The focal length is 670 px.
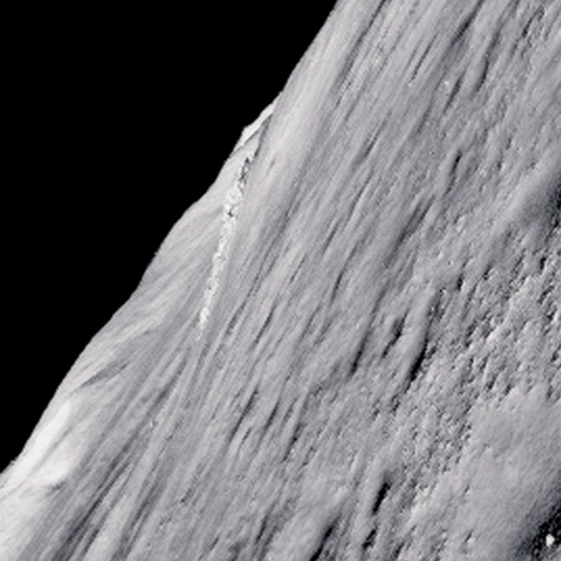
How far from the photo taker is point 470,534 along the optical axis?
439 cm

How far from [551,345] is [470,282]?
6.02 ft

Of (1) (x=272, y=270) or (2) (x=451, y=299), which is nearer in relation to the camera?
(2) (x=451, y=299)

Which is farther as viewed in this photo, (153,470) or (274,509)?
(153,470)

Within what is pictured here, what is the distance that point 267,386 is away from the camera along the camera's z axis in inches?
547

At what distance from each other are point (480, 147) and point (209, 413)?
50.0 feet

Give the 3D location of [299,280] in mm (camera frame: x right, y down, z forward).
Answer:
(527, 3, 15598)

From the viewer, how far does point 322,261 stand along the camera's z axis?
13.9m

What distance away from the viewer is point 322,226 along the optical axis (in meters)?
15.7

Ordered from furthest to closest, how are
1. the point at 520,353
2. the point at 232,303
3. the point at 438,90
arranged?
1. the point at 232,303
2. the point at 438,90
3. the point at 520,353

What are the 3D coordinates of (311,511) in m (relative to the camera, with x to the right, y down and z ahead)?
(0.41, 2.73, 7.90)

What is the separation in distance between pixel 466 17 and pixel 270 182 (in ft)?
64.8

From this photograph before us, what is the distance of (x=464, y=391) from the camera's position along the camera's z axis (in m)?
5.34

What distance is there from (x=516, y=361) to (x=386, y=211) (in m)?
6.00

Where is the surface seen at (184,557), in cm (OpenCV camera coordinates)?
(-193, 595, 1485)

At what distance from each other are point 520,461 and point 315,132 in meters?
21.8

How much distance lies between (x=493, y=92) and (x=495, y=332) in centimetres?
382

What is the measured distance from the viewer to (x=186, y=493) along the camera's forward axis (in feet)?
60.8

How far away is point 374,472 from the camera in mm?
6524

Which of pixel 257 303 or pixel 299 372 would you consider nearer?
pixel 299 372

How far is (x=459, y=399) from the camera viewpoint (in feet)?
17.6

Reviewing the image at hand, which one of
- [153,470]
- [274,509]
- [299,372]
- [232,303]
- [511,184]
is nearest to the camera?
[511,184]

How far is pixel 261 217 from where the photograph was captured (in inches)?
1159
